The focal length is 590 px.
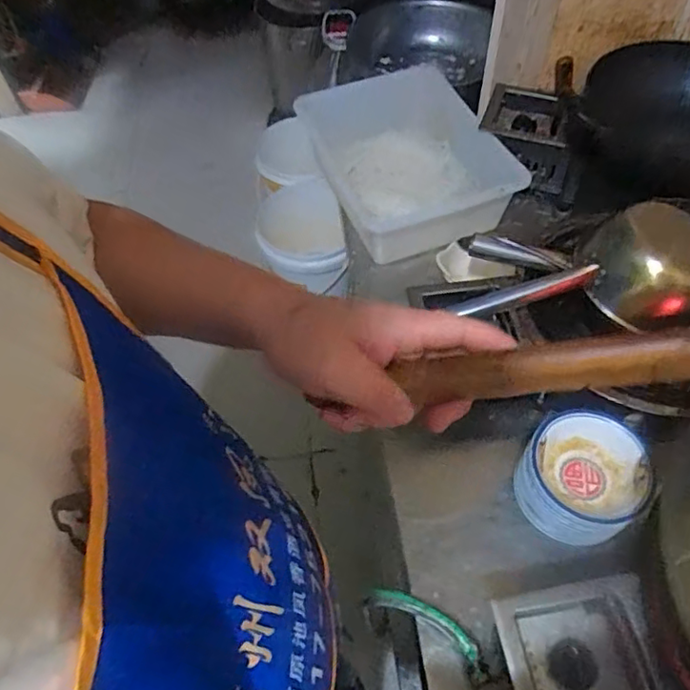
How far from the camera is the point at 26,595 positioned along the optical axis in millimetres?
209

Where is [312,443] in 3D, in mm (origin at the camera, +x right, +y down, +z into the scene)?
(-45, 136, 816)

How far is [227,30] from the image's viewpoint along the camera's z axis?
238.4cm

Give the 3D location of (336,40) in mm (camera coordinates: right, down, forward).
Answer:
(-25, -943, 1829)

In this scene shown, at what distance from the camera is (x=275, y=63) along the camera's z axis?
211.4cm

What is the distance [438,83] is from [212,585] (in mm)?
1013

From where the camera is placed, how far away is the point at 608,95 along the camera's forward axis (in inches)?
37.02

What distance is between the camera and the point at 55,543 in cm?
22.9

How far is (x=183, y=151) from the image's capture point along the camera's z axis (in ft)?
7.678

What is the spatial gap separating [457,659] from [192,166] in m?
2.120

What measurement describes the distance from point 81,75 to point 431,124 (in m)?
1.869

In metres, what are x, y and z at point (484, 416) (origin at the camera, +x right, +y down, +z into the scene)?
(0.193, 0.100, 0.817)

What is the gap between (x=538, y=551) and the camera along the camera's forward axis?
0.682m

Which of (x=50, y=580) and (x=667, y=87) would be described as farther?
(x=667, y=87)

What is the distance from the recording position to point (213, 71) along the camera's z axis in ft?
7.517

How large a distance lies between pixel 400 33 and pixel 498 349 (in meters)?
1.406

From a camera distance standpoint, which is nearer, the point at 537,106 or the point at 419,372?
the point at 419,372

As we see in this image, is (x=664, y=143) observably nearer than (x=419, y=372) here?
No

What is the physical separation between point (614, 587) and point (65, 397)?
524mm

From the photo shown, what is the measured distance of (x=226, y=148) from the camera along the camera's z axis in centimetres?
224.1

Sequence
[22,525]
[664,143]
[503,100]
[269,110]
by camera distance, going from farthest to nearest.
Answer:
[269,110] > [503,100] > [664,143] > [22,525]

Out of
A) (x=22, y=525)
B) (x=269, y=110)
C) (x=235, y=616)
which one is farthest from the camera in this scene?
(x=269, y=110)

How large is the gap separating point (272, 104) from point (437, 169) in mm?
1297
